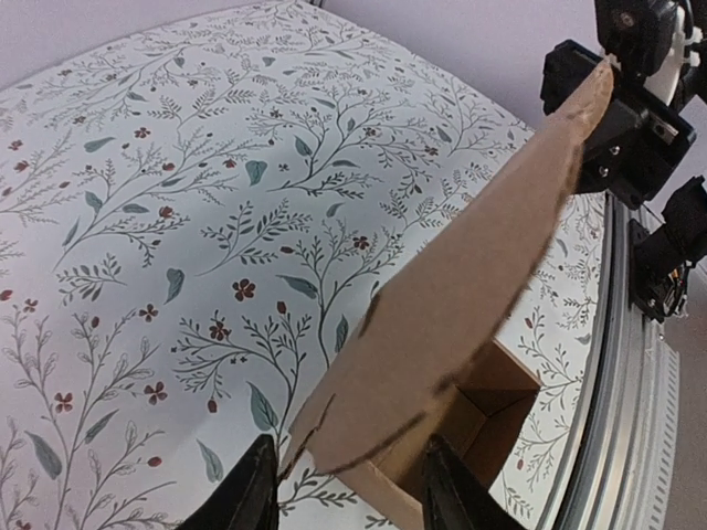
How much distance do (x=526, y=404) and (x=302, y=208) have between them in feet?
0.748

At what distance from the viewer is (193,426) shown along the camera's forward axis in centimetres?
19.4

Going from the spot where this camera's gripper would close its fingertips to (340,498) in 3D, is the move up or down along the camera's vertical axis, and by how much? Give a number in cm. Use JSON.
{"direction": "down", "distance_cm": 8.9}

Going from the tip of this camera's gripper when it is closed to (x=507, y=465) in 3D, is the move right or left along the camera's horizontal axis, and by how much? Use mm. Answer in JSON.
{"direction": "right", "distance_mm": 114}

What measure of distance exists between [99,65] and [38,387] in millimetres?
397

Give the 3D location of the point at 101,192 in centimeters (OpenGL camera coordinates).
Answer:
(-20.8, 5.6, -26.4)

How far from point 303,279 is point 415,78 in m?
0.416

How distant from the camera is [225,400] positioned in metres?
0.209

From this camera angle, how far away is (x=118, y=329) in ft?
0.693

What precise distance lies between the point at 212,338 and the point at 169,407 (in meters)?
0.054

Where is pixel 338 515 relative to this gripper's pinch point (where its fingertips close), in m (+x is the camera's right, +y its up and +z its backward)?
(-0.007, -0.097, -0.094)

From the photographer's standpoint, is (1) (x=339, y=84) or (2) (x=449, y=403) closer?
(2) (x=449, y=403)

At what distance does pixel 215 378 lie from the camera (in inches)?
8.46

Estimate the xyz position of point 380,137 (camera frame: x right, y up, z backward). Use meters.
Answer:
(0.034, 0.137, -0.408)

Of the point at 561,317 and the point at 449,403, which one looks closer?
the point at 449,403

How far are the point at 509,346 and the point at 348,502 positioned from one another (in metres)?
0.182

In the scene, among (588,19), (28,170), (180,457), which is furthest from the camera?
(588,19)

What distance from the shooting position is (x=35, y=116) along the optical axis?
0.289m

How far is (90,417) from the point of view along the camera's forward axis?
0.174m

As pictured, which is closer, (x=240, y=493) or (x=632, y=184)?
(x=240, y=493)

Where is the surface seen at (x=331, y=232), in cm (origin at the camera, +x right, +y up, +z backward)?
(-1.5, 2.2, -30.7)

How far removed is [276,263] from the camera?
0.904 feet

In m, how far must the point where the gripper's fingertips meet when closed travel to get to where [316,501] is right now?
0.132

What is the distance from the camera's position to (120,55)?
384mm

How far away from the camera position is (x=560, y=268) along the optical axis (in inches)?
14.57

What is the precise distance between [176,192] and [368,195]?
17.1cm

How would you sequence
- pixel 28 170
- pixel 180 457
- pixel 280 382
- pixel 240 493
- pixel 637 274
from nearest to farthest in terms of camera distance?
pixel 240 493 → pixel 180 457 → pixel 280 382 → pixel 28 170 → pixel 637 274
